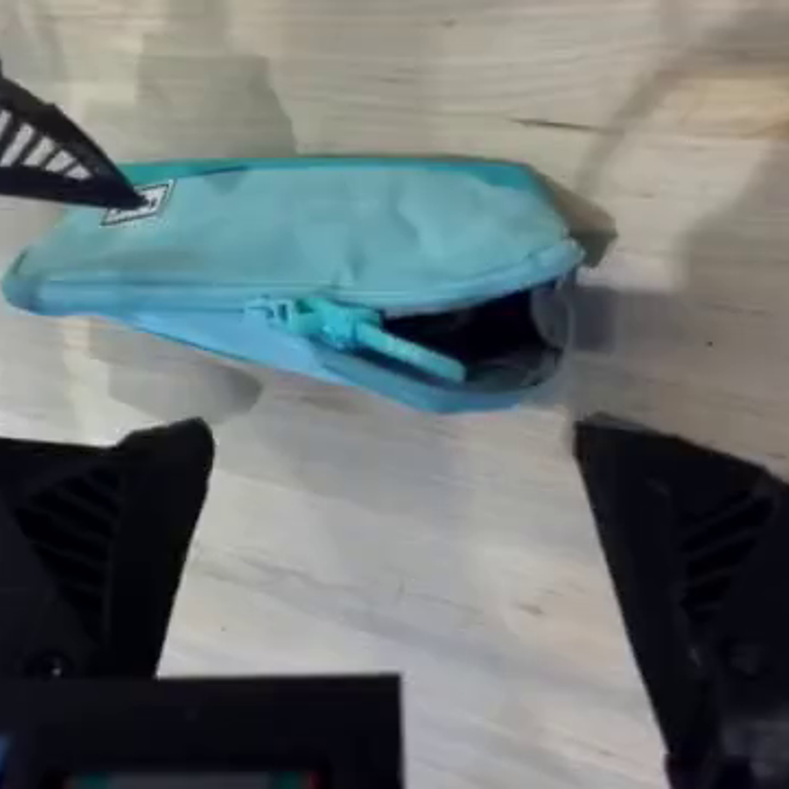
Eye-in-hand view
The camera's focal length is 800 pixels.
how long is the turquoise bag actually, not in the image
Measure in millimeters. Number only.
209
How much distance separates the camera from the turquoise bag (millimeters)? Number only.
262
